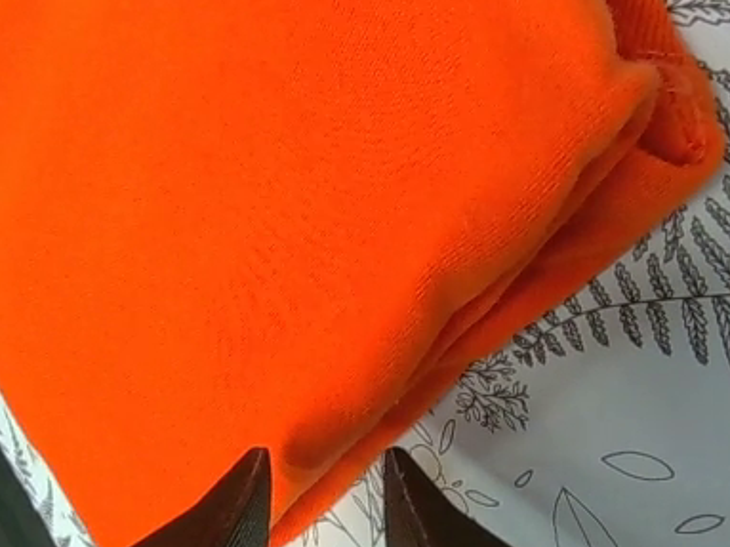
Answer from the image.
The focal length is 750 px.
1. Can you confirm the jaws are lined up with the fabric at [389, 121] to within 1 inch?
No.
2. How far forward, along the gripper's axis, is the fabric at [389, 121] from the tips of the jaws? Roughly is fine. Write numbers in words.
One inch.
